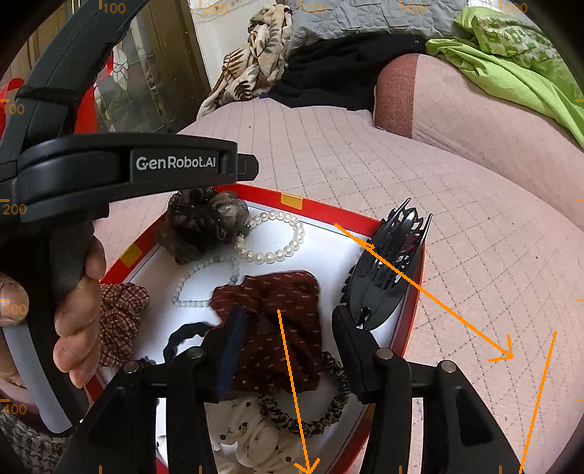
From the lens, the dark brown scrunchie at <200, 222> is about 18.9 cm away.
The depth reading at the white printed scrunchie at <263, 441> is 8.9 cm.
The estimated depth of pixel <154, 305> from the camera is 17.8 cm.
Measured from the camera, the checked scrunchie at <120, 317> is 13.9 cm away.
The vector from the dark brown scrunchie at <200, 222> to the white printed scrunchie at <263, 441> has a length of 17.6 cm.
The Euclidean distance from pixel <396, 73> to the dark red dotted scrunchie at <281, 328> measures 54.0 cm.
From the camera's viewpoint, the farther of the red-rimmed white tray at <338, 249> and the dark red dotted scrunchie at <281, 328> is the red-rimmed white tray.
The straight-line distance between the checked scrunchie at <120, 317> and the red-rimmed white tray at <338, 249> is 19.8 cm.
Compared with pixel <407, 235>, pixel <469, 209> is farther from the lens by 6.5 cm.
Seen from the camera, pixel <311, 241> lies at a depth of 20.8 cm.
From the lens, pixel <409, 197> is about 24.3 cm away.
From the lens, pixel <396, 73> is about 33.2 cm away.
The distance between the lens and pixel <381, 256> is 14.9 cm.
